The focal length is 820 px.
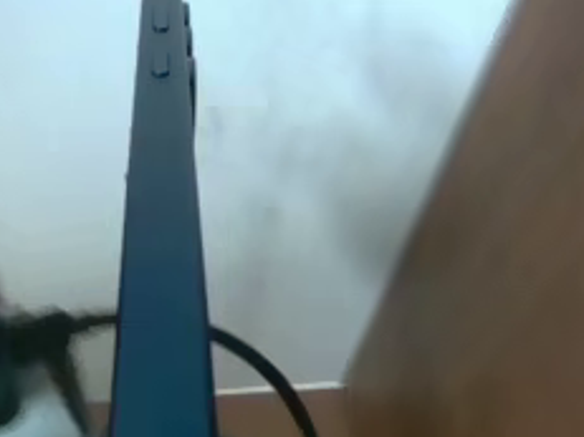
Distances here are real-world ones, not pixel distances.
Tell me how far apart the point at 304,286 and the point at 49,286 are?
0.243 m

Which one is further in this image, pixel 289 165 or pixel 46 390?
pixel 289 165

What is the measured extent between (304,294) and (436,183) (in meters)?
0.210

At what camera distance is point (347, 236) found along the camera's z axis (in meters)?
0.728

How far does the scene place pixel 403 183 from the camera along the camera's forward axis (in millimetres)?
663

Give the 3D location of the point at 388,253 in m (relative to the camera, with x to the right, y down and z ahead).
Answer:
(0.083, 0.031, 0.763)

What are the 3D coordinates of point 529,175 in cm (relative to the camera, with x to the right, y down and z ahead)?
(13.5, -2.6, 49.8)

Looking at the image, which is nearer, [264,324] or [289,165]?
[289,165]

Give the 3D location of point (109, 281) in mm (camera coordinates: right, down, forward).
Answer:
(-170, 58, 750)

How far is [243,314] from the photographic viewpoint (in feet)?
2.762

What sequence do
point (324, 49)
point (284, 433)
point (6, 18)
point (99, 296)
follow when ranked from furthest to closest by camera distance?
point (284, 433), point (99, 296), point (324, 49), point (6, 18)

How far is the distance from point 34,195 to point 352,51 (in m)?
0.270

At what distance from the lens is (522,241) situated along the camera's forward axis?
1.691ft

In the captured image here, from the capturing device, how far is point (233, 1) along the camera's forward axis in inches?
18.55

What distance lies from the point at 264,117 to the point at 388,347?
34.8cm

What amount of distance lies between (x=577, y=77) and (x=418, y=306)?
1.058 ft

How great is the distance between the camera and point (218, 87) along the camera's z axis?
535 millimetres

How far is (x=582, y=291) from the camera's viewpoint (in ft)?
1.466

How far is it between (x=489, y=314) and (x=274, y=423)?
481mm

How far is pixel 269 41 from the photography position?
503mm

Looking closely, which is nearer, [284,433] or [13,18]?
[13,18]

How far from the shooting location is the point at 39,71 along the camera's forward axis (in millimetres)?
501

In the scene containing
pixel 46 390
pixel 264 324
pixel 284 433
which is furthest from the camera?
pixel 284 433
